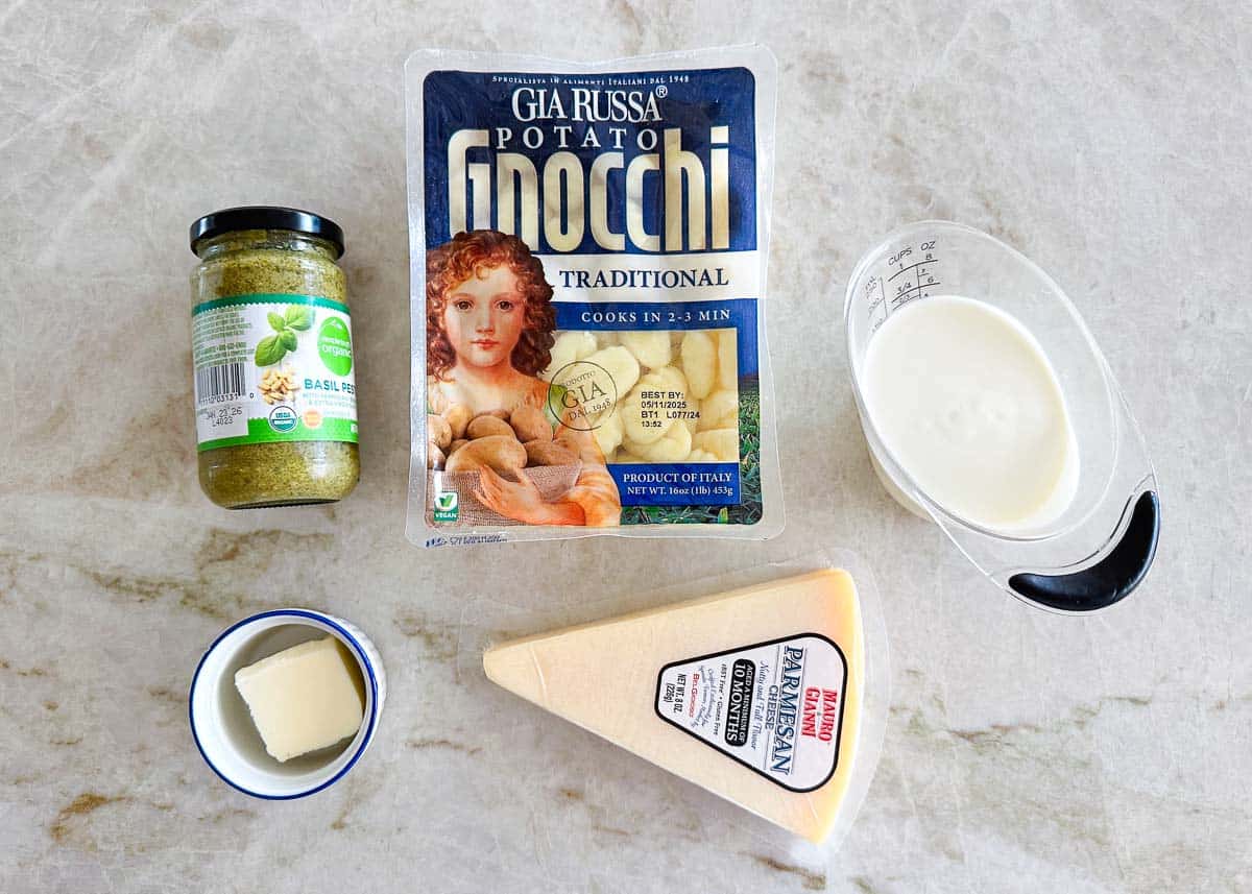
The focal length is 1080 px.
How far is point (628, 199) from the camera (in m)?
0.424
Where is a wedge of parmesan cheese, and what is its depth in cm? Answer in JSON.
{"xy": [720, 693], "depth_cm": 42.5}
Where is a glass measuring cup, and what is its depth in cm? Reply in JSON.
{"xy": [1091, 397], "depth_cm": 42.3}
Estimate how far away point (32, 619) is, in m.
0.445
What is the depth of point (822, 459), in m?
0.447
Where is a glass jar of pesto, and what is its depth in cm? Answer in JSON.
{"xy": [271, 360], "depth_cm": 39.1}
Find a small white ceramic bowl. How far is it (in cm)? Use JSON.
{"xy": [234, 717], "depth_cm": 42.4}
